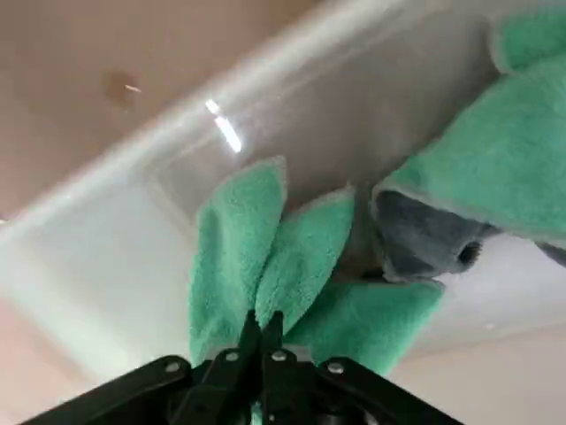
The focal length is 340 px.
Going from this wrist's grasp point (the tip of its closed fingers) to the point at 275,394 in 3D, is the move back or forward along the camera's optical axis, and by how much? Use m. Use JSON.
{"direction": "back", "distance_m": 0.073}

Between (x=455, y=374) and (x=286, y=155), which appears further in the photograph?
(x=455, y=374)

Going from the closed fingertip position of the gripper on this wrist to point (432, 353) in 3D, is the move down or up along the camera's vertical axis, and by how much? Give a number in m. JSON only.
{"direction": "down", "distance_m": 0.060}

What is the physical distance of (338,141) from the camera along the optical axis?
19.1 cm

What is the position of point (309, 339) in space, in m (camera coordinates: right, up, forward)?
(0.012, -0.057, 0.159)

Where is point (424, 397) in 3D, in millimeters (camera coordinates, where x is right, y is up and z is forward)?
(127, -164, 309)

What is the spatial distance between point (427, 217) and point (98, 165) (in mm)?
211

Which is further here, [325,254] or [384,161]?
[384,161]

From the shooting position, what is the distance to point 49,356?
38.3 centimetres

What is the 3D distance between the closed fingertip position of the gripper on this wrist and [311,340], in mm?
22

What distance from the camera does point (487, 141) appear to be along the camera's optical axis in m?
0.131

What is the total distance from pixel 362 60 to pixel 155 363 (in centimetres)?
15.8

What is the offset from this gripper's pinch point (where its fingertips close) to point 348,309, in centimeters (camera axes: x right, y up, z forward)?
(4.1, 0.4, 1.9)

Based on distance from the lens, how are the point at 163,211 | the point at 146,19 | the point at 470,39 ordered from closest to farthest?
1. the point at 470,39
2. the point at 146,19
3. the point at 163,211

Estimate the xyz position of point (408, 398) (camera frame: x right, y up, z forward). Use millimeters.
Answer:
(32, -47, 89)

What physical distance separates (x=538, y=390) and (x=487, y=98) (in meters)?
0.271

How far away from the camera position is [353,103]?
0.587 ft

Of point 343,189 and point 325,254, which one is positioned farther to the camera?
point 343,189

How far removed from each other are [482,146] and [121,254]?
0.258 meters

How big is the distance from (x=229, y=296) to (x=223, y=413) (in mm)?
70

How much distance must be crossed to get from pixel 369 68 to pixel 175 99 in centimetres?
11.2

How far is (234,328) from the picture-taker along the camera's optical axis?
141 mm

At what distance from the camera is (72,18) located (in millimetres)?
188

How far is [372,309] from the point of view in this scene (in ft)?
0.575

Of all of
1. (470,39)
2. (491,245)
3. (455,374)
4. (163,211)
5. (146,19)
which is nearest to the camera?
(470,39)

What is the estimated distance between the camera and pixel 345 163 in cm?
19.7

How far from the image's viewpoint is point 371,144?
0.617 feet
